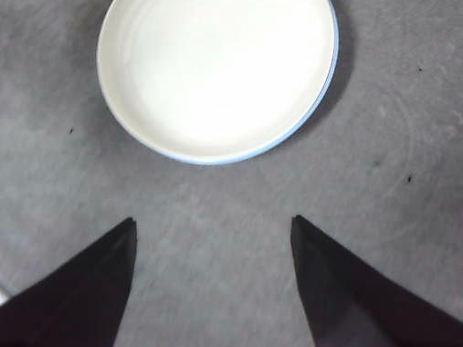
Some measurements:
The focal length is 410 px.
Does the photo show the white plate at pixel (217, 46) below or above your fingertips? above
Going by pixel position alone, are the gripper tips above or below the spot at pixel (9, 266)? above
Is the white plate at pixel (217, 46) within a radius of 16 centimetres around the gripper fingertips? no
